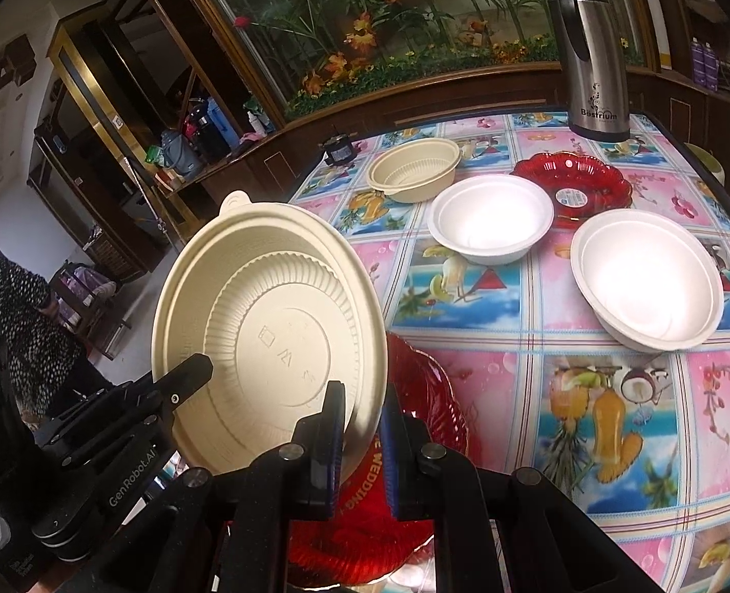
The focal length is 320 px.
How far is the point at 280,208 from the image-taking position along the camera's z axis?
135 millimetres

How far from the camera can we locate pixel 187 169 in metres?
1.580

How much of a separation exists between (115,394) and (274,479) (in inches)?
5.81

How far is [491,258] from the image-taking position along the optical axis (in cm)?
27.9

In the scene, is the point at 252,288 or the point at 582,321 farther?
the point at 582,321

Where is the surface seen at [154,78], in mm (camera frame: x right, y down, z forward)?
(-1514, -1624, 1493)

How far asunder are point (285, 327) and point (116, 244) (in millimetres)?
4042

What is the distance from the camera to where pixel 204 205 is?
2.011 metres

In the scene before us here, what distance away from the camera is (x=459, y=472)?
0.070 m

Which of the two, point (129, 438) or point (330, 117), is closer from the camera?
point (129, 438)

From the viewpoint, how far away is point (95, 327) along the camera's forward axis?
2304 millimetres

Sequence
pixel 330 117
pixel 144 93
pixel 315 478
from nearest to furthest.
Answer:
pixel 315 478, pixel 330 117, pixel 144 93

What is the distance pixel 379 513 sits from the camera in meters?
0.187

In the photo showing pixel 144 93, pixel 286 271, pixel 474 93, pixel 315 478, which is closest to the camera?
pixel 315 478

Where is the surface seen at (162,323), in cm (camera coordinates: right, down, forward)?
(-12.1, 1.5, 16.1)

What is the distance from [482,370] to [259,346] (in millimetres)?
173

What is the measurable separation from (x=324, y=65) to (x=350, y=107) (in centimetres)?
25.0

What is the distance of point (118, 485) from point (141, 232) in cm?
407.9

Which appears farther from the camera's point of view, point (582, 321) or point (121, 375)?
point (121, 375)

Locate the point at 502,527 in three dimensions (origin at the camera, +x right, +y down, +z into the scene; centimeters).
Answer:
(3.7, 6.0, 6.1)

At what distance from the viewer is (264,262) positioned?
0.560ft

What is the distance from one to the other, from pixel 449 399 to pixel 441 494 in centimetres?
13.1

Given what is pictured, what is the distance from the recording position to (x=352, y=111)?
4.122 feet
